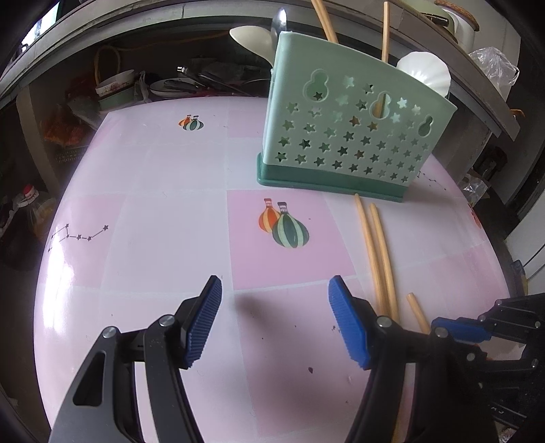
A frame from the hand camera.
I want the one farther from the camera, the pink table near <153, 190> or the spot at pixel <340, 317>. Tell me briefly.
Looks like the pink table near <153, 190>.
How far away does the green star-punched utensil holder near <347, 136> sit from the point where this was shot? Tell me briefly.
Approximately 6.4 inches.
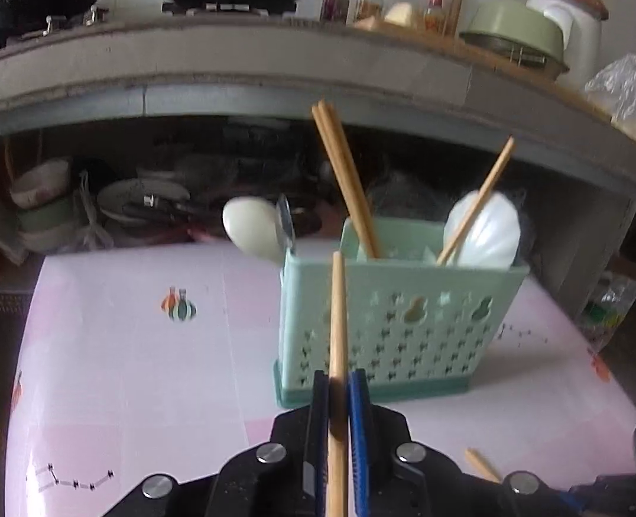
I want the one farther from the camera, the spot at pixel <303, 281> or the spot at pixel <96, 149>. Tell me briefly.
Looks like the spot at pixel <96, 149>.
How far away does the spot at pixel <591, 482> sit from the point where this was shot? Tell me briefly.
Approximately 8.4 inches.
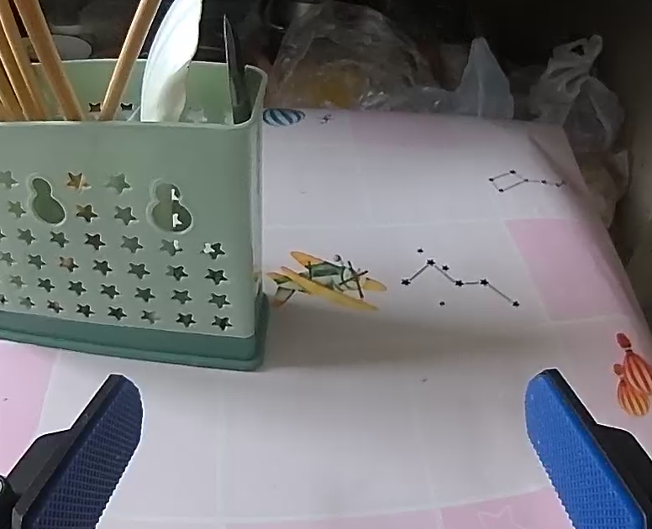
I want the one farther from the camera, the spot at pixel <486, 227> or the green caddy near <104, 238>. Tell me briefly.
Looks like the spot at pixel <486, 227>.
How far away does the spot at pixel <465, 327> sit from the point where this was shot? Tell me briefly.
Approximately 11.5 inches.
